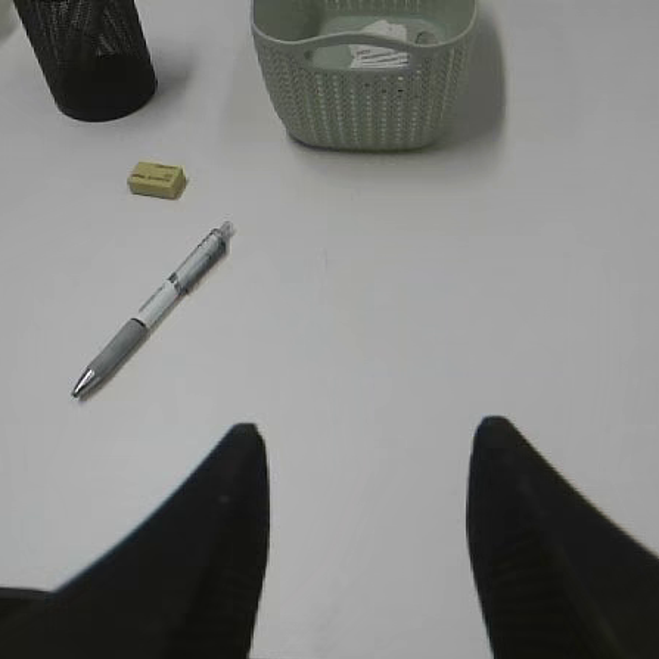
* **the eraser at (158, 180) left or right of hand:** Left.
* **hand-cam up/down offset from the gripper axis to the basket at (366, 89):** 19 millimetres up.
* **the eraser at (158, 180) along-axis offset from the fingertips:** 390 millimetres.
